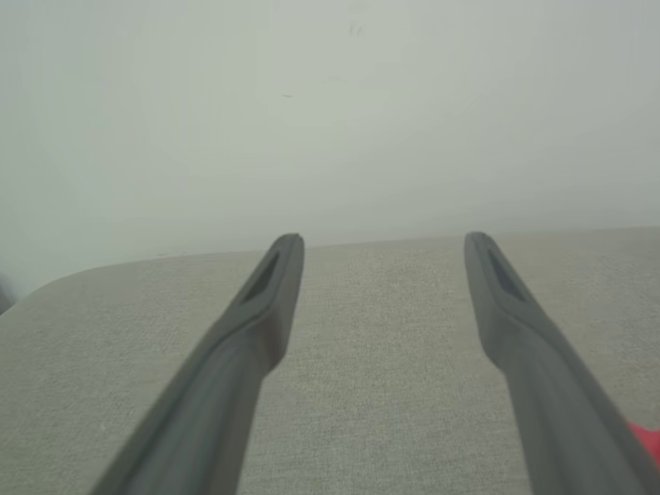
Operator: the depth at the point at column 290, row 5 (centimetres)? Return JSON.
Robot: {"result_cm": 56.9}
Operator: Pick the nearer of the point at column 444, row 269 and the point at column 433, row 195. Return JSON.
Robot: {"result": "point at column 444, row 269"}
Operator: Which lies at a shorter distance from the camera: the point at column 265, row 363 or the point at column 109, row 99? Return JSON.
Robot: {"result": "point at column 265, row 363"}
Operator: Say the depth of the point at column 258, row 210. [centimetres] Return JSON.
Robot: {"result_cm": 71.9}
